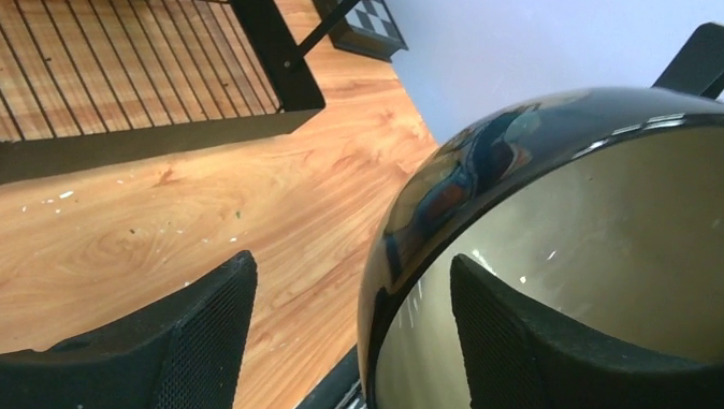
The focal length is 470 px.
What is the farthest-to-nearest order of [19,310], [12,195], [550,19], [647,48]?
[550,19], [647,48], [12,195], [19,310]

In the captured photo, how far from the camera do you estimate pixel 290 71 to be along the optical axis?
45.2 cm

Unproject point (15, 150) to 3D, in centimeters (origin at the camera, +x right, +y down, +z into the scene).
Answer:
(-17.4, -2.7, 22.7)

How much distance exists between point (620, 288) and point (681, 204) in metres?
0.032

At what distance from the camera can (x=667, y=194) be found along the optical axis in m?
0.124

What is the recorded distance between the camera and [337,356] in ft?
1.344

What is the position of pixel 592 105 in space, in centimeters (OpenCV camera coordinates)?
(4.8, -2.1, 9.7)

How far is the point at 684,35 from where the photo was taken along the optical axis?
2.033 ft

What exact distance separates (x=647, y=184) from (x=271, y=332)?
0.999ft

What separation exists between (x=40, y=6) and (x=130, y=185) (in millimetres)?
152

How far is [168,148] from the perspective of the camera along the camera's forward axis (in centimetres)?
33.9

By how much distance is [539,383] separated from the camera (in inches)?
3.15

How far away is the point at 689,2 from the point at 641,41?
0.066m

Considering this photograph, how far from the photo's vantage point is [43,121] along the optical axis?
0.992 feet

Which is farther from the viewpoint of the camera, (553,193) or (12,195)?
(12,195)

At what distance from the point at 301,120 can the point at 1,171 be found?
9.59 inches

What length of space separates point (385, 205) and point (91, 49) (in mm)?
348

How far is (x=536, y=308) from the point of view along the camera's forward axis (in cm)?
9.9

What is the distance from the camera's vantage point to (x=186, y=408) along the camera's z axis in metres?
0.091

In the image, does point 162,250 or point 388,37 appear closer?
point 162,250

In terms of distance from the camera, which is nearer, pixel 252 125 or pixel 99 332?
pixel 99 332

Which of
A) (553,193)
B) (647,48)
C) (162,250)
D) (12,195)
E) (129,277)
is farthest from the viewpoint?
(647,48)

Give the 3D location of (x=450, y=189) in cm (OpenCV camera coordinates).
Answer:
(1.8, -0.3, 9.4)
